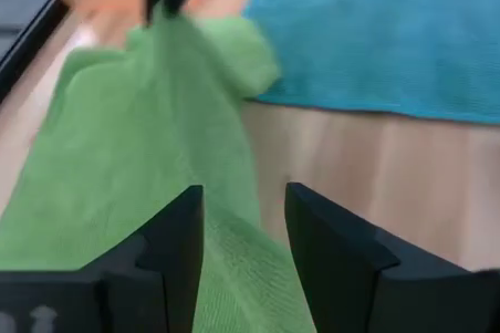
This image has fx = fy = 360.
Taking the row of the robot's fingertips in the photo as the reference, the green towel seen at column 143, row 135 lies above it.
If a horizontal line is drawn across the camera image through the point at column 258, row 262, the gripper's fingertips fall above it.
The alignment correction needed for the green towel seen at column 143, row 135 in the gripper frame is 6cm to the left and 4cm down.
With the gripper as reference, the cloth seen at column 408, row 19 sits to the right.
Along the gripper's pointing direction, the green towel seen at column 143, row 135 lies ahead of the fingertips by 16cm.
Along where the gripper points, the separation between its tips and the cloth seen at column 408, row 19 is 17cm.
